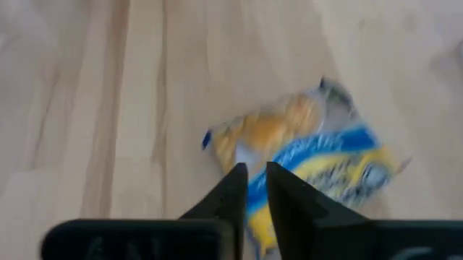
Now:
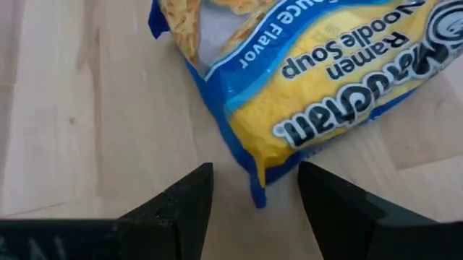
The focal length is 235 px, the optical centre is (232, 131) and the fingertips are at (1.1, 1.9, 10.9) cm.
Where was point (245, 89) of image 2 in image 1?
[259, 202]
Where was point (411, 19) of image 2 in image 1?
[355, 169]
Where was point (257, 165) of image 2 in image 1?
[261, 246]
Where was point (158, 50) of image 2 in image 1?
[203, 155]
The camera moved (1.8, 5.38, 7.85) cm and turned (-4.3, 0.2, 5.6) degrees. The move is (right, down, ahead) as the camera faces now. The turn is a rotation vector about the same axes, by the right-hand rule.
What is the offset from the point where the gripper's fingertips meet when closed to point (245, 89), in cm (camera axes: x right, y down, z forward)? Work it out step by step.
In image 1: (259, 202)
Lens distortion: small
Without the rotation = (259, 202) rotated by (4.3, -0.2, -5.6) degrees = (263, 180)
Shift in y = 180 - 89 = 91 px
Pixels from centre = 180 - 131 = 49 px
Depth = (focal length · move down - pixels from centre · move ahead) / shift = (235 · 5.38 - 49 · 7.85) / 91 = (1264.3 - 384.65) / 91 = 879.65 / 91 = 9.7 cm
Right of the camera = (x - centre x) · depth / focal length = (245 - 232) · 9.7 / 235 = 0.5 cm
Down from the camera = (y - centre y) · depth / focal length = (89 - 131) · 9.7 / 235 = -1.7 cm
From the fingertips = (right, down, depth) - fingertips = (0.5, -1.7, 9.7) - (1.1, 1.9, 10.9) = (-0.6, -3.6, -1.2) cm
Between the fingers? no
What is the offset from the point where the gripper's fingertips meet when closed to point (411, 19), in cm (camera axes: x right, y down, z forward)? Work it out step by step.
In image 1: (355, 169)
Lens distortion: small
Without the rotation = (355, 169) rotated by (4.3, -0.2, -5.6) degrees = (355, 139)
Shift in y = 139 - 19 = 120 px
Pixels from centre = 139 - 131 = 8 px
Depth = (focal length · move down - pixels from centre · move ahead) / shift = (235 · 5.38 - 8 · 7.85) / 120 = (1264.3 - 62.8) / 120 = 1201.5 / 120 = 10.0 cm
Right of the camera = (x - centre x) · depth / focal length = (411 - 232) · 10.0 / 235 = 7.6 cm
Down from the camera = (y - centre y) · depth / focal length = (19 - 131) · 10.0 / 235 = -4.8 cm
From the fingertips = (right, down, depth) - fingertips = (7.6, -4.8, 10.0) - (1.1, 1.9, 10.9) = (6.5, -6.7, -0.9) cm
Between the fingers? no
